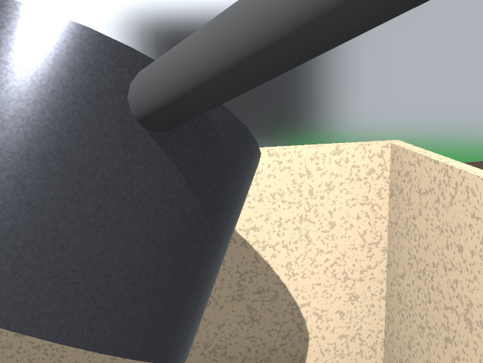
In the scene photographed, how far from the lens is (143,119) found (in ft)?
0.575

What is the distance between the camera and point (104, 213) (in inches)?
6.76

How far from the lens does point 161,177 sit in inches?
7.23

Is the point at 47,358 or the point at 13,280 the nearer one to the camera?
the point at 13,280

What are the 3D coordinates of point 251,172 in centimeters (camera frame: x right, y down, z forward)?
(0.4, -0.4, 23.5)

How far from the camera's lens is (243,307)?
36.9 centimetres

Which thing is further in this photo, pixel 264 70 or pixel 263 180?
pixel 263 180

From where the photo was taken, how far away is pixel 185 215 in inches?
7.59

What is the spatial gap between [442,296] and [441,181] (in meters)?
0.064

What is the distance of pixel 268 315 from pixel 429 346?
0.107 meters

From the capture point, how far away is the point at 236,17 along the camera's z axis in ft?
0.432

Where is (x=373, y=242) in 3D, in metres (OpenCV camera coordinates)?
(0.091, 0.042, 0.372)

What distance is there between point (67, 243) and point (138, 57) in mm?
64

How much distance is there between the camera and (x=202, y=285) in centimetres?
21.3

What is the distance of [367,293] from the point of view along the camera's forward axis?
1.247ft

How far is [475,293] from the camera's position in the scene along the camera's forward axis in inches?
10.53

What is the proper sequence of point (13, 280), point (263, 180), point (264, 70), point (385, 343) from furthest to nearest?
point (385, 343) → point (263, 180) → point (13, 280) → point (264, 70)

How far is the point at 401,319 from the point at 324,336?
56 mm

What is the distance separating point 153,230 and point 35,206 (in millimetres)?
39

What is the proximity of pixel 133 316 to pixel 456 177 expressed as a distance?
183 mm

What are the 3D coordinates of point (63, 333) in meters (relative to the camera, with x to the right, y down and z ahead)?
(-0.054, 0.046, 0.165)

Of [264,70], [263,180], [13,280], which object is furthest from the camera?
[263,180]
